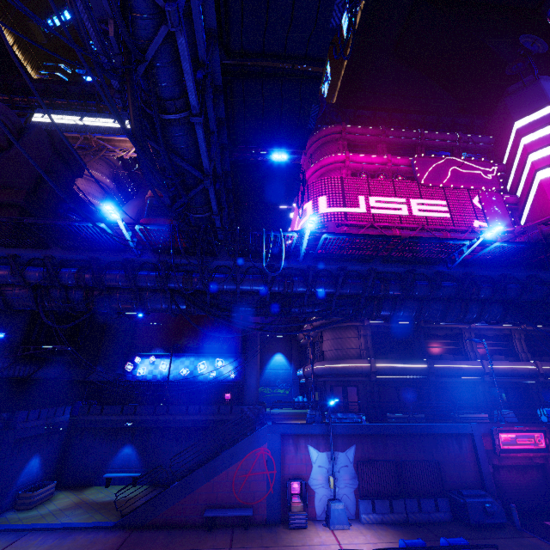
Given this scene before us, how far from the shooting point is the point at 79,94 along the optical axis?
4019 centimetres

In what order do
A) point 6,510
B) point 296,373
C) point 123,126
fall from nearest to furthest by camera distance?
1. point 123,126
2. point 6,510
3. point 296,373

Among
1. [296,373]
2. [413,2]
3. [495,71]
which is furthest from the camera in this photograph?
[413,2]

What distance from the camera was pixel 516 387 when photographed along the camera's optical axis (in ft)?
81.0

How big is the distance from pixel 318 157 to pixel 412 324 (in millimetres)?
22775

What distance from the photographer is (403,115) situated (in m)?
43.1

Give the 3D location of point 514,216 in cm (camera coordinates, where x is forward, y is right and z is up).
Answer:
(3188, 2774, 682)

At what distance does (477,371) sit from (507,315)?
11.4m

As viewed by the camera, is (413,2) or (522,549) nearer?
(522,549)

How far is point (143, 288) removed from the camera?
14.1 metres

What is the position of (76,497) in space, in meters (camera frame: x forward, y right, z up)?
(17.69, -12.80, -14.29)

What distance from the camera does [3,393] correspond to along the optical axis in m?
17.5

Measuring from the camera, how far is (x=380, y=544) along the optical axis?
12.7 meters

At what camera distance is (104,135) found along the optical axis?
38875 mm

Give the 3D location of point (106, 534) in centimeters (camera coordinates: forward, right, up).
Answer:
(1348, -823, -1270)

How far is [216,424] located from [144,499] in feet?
20.1

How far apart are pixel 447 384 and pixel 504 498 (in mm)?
8606

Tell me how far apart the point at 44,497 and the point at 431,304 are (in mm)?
25729

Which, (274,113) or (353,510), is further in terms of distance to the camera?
(353,510)

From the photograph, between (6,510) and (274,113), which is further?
(6,510)

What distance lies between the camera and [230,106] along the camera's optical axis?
12734 millimetres

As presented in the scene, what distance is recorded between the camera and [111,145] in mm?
40594

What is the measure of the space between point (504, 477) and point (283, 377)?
75.0 ft
